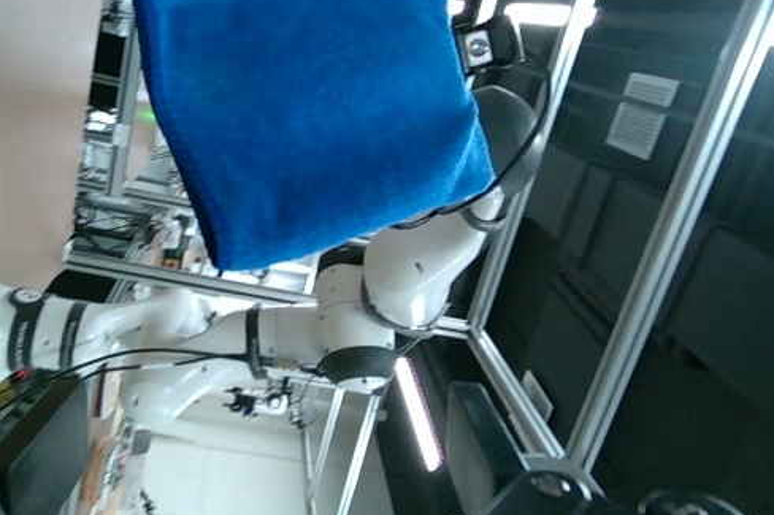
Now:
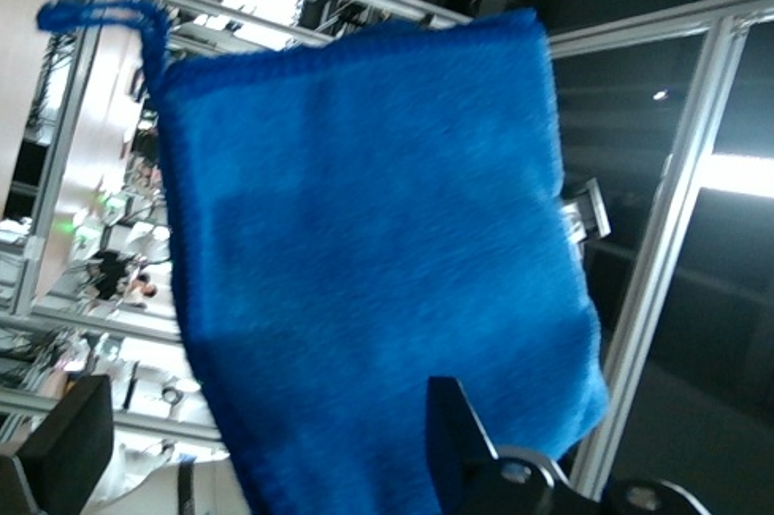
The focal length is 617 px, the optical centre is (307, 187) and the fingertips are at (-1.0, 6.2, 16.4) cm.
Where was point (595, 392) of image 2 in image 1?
[472, 169]
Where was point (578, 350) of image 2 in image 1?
[452, 134]
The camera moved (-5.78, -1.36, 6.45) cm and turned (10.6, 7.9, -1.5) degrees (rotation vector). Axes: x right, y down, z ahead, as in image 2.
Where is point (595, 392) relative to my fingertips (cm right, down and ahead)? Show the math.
Same point in image 1: (472, 169)
Lens distortion: small
Without the rotation = (472, 169) rotated by (-10.6, -7.9, 1.5) degrees = (384, 286)
Shift in x = 384 - 595 = -211 px
Pixels from centre = 384 - 307 = 77 px
Depth = (focal length * move right - pixels from centre * move ahead) / shift = (617 * (-5.78) - 77 * 6.45) / (-211) = (-3566.26 - 496.65) / (-211) = -4062.91 / (-211) = 19.3 cm
Right of the camera = (x - centre x) * depth / focal length = (595 - 307) * 19.3 / 617 = 9.0 cm
Down from the camera = (y - centre y) * depth / focal length = (392 - 187) * 19.3 / 617 = 6.4 cm
Offset = (right, down, depth) - fingertips = (9.0, 6.4, 19.3) - (-1.0, 6.2, 16.4) = (10.0, 0.2, 2.9) cm
Would closing now pinch that exact spot? no
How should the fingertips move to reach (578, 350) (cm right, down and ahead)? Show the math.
Same point in image 1: (452, 134)
Lens distortion: small
Without the rotation = (452, 134) rotated by (-10.6, -7.9, 1.5) degrees = (364, 251)
Shift in x = 364 - 578 = -214 px
Pixels from centre = 364 - 307 = 57 px
Depth = (focal length * move right - pixels from centre * move ahead) / shift = (617 * (-5.78) - 57 * 6.45) / (-214) = (-3566.26 - 367.65) / (-214) = -3933.91 / (-214) = 18.4 cm
Right of the camera = (x - centre x) * depth / focal length = (578 - 307) * 18.4 / 617 = 8.1 cm
Down from the camera = (y - centre y) * depth / focal length = (350 - 187) * 18.4 / 617 = 4.9 cm
Offset = (right, down, depth) - fingertips = (8.1, 4.9, 18.4) - (-1.0, 6.2, 16.4) = (9.1, -1.3, 2.0) cm
Would closing now pinch that exact spot? no
